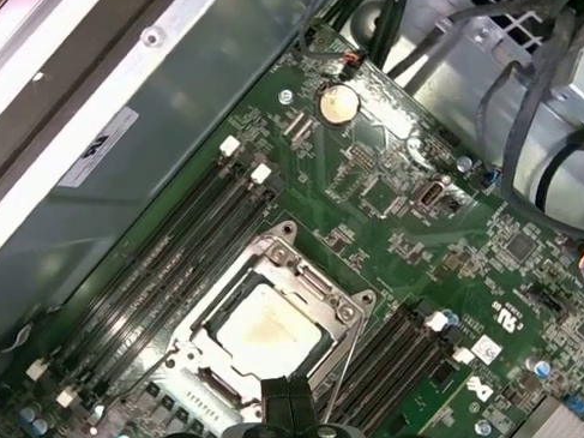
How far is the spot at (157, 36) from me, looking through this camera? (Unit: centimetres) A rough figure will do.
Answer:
10 centimetres
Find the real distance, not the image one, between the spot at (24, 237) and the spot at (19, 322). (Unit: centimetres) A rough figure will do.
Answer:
9 centimetres
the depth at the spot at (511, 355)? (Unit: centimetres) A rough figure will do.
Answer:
26 centimetres
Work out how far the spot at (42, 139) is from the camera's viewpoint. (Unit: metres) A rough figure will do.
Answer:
0.10 metres
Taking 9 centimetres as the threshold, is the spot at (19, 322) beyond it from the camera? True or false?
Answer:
True
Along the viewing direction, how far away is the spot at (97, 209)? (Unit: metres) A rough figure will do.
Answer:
0.18 metres
